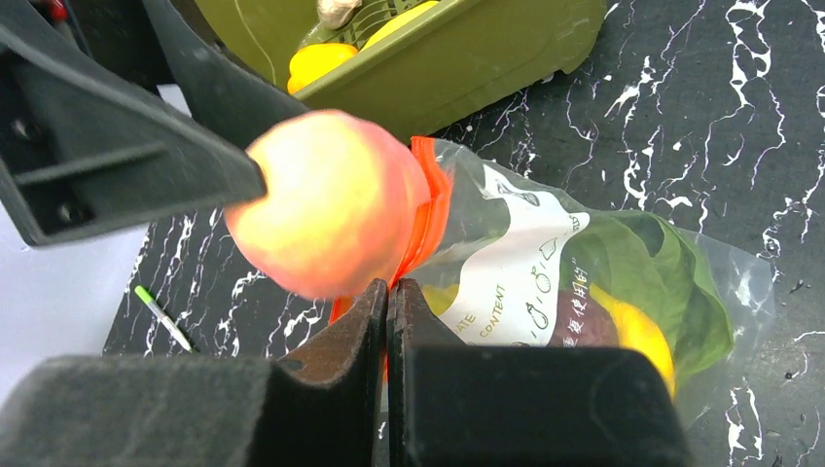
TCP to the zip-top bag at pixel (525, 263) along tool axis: 2.2 cm
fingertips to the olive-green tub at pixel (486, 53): 25.8 cm
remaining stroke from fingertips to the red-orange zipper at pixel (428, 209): 2.9 cm
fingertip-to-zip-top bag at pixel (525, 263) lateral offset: Right: 5.6 cm
